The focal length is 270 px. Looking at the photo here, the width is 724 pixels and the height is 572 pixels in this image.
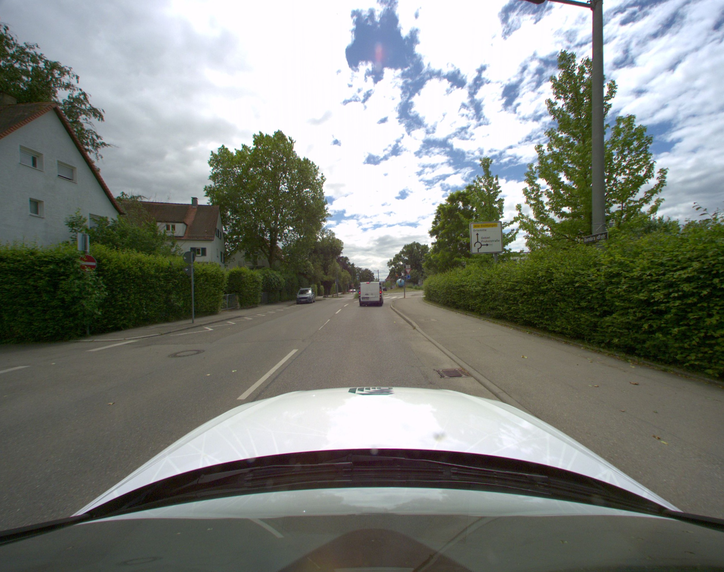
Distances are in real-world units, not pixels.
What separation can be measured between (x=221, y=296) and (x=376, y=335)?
13.1 metres

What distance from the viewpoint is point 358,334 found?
8.76m

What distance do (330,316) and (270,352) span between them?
25.4 feet

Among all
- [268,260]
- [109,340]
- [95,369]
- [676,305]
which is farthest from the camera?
[268,260]

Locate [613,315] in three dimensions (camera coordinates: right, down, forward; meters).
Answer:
(4.94, 0.61, 5.43)

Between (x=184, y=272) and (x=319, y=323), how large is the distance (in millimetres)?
7118

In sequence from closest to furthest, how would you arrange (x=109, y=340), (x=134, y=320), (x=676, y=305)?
(x=676, y=305) → (x=109, y=340) → (x=134, y=320)

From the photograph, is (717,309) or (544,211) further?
(544,211)

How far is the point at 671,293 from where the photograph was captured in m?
4.05

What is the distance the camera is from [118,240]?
1558cm

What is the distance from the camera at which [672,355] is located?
4.21 m

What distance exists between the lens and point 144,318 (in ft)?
38.5

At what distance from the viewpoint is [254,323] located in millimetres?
12938

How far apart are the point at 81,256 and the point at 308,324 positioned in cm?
796

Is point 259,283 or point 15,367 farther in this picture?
point 259,283

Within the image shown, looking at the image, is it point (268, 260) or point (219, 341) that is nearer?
point (219, 341)

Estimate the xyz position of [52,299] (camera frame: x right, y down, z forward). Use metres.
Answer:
(-9.90, 0.47, 8.53)

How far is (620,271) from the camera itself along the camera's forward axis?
5.22m

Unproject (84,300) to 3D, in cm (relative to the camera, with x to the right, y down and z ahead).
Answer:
(-945, 52, 906)

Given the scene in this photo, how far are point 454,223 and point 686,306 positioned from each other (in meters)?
16.9

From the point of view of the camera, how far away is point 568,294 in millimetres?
6524

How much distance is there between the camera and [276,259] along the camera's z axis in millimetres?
48495

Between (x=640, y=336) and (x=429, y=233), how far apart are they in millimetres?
22454
